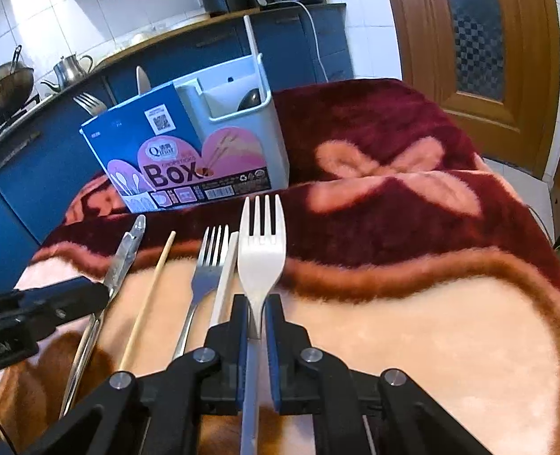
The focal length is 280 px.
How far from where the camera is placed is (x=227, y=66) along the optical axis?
0.721ft

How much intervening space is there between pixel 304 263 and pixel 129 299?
13.3 centimetres

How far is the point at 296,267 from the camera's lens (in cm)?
17.1

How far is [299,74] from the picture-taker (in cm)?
102.8

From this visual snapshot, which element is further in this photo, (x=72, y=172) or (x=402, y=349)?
(x=72, y=172)

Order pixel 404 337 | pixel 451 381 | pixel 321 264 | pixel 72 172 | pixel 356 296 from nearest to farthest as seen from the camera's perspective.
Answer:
pixel 451 381 < pixel 404 337 < pixel 356 296 < pixel 321 264 < pixel 72 172

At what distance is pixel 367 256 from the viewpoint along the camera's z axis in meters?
0.165

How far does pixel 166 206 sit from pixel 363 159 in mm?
207

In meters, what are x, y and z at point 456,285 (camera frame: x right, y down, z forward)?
(0.103, 0.033, 0.133)

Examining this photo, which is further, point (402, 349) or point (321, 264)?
point (321, 264)

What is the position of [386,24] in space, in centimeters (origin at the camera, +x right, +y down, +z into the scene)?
(56.2, -101.0, 101.3)

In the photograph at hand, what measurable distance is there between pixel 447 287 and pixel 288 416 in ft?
0.360

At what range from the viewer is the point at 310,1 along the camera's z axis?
987 mm

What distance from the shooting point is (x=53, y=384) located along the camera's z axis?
5.11 inches

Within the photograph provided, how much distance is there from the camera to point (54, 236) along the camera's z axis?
297 millimetres

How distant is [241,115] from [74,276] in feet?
0.737

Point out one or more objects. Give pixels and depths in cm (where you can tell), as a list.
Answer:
- metal knife (120, 267): 20.3 cm
- white chopstick (225, 280): 16.9 cm
- wooden chopstick (146, 301): 17.4 cm
- white plastic fork (260, 254): 13.7 cm
- wooden door (477, 35)
- blue utensil box (187, 155): 21.4 cm

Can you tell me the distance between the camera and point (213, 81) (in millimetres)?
230
